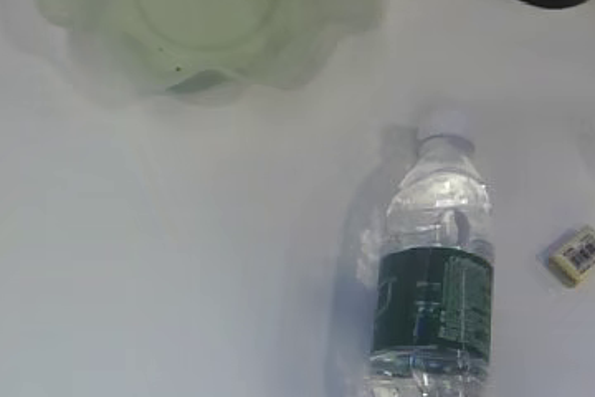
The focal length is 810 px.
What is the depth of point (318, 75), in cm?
51.8
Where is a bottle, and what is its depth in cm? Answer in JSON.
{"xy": [427, 371], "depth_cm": 40.0}
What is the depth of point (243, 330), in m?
0.460
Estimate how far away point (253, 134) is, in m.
0.502
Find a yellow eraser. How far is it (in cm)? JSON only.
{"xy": [585, 248], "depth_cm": 46.9}
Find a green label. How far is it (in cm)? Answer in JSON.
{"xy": [435, 290], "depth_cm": 40.8}
